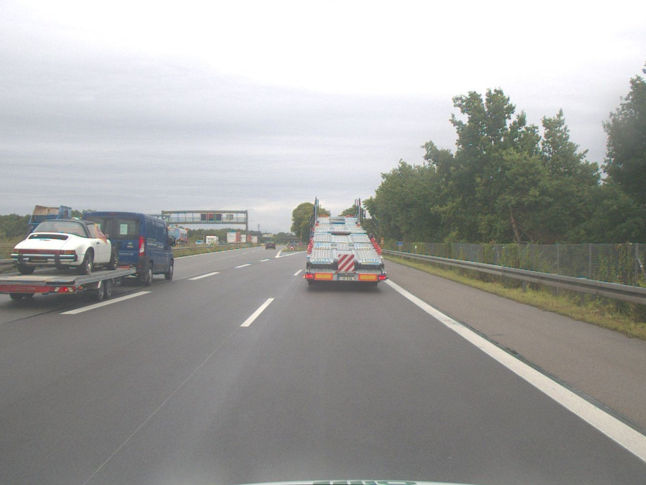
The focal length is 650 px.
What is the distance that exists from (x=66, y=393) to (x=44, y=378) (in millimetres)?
808

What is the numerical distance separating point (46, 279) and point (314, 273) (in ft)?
26.5

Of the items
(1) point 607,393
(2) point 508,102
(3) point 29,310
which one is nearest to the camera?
(1) point 607,393

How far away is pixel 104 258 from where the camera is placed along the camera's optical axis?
1902cm

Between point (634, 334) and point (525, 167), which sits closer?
point (634, 334)

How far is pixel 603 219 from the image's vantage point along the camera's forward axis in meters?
32.2

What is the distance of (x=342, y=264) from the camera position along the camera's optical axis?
63.3 feet

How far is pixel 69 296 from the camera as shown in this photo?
564 inches

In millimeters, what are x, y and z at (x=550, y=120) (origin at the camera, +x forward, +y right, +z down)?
(40772, 14311, -7323)

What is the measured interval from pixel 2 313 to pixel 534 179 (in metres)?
30.9

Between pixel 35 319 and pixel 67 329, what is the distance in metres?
1.56

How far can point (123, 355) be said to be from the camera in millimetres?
8475

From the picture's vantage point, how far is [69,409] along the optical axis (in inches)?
225

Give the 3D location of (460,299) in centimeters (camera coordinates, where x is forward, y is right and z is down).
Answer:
(1765, 372, 146)

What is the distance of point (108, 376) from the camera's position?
284 inches

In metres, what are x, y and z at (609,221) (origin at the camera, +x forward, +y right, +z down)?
(30.12, 13.33, -0.93)

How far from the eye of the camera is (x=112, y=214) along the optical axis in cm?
1928

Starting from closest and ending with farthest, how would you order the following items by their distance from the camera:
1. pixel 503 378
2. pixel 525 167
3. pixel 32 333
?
1. pixel 503 378
2. pixel 32 333
3. pixel 525 167

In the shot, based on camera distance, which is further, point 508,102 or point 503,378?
point 508,102

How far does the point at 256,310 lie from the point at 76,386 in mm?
7470

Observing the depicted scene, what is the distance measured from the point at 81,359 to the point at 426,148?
1529 inches

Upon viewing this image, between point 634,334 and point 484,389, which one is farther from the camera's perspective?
point 634,334

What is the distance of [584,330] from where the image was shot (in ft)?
38.1
